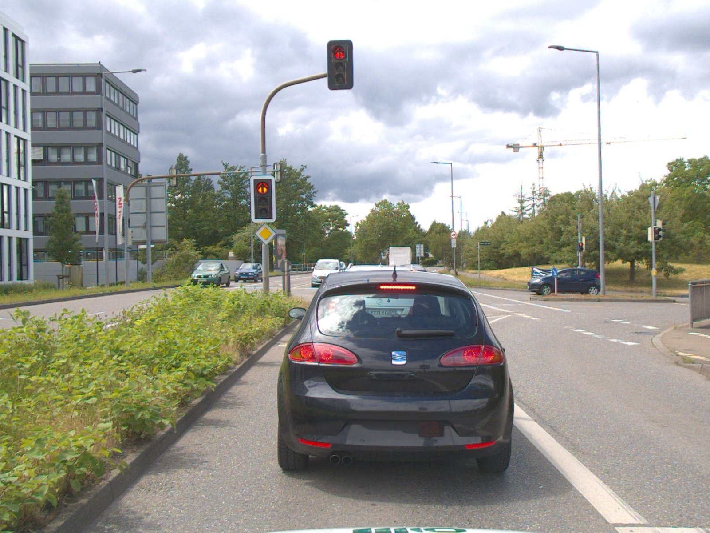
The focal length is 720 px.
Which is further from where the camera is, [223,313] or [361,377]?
[223,313]

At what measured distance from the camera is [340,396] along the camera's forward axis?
15.7ft

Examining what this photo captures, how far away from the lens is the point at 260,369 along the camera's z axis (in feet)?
34.2

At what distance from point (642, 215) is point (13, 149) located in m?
43.5

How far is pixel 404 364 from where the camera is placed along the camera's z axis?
189 inches

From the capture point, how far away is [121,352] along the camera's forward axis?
7.65 metres

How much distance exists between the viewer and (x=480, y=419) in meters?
4.67

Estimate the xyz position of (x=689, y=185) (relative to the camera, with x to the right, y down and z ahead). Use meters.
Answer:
(29.33, -6.73, 62.07)

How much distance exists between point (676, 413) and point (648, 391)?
1.26 m

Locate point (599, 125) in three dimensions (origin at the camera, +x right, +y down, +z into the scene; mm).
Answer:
(10646, -5846, 30901)

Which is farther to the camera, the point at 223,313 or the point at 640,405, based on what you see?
the point at 223,313

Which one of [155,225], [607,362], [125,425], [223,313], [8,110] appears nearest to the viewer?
[125,425]

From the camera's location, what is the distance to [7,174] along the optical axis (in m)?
50.7

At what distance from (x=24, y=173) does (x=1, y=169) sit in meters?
4.06

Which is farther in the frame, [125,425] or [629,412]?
[629,412]

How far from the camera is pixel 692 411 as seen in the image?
7612 mm

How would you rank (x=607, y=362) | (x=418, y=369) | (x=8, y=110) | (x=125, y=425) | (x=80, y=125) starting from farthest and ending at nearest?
1. (x=80, y=125)
2. (x=8, y=110)
3. (x=607, y=362)
4. (x=125, y=425)
5. (x=418, y=369)

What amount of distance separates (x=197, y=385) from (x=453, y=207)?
60749mm

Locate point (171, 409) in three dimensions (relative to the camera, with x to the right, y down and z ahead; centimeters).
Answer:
(-156, 116, 615)

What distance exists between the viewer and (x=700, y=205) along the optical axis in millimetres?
61612

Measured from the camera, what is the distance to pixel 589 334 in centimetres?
1608

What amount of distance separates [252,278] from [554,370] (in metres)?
43.3

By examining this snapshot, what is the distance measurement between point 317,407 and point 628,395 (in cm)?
519
